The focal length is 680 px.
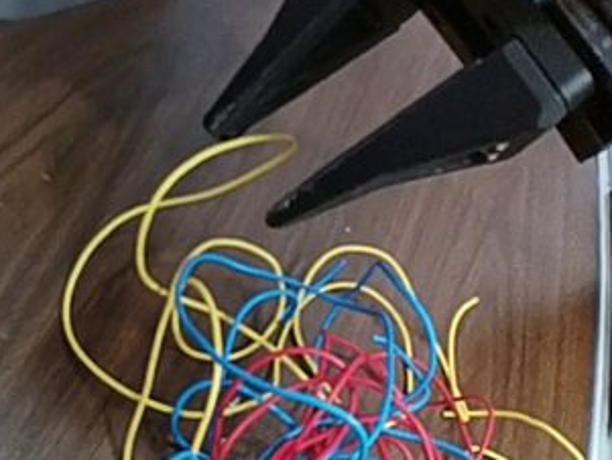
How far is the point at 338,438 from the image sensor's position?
0.21m

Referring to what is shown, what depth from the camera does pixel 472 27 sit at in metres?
0.18

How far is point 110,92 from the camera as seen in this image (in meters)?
0.25

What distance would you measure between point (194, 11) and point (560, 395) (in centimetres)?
25.7

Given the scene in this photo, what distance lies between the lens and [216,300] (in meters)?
0.23

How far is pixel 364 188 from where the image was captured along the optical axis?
17.0 centimetres

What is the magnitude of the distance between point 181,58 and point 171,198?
0.07 metres

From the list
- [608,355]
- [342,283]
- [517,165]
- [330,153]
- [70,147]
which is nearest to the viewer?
[70,147]

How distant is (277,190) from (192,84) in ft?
0.19

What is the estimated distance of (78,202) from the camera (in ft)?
0.72

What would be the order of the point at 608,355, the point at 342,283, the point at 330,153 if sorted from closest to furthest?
the point at 342,283 < the point at 330,153 < the point at 608,355

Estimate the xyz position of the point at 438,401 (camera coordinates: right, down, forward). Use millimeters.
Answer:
(54, 68, 266)

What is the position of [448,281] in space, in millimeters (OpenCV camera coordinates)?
(66, 24, 311)

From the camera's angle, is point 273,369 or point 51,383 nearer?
point 51,383

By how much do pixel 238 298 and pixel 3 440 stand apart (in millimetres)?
97

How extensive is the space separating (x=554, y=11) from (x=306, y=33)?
0.06 metres

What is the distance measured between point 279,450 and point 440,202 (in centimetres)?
17.8

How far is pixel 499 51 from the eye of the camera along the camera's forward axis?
0.15 meters

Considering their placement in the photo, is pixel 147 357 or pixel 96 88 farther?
pixel 96 88

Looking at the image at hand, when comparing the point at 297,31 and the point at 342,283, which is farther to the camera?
the point at 342,283

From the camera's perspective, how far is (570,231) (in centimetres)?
40.6

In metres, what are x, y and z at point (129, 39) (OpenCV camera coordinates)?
(-0.072, -0.079, 0.269)

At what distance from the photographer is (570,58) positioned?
14.5 cm
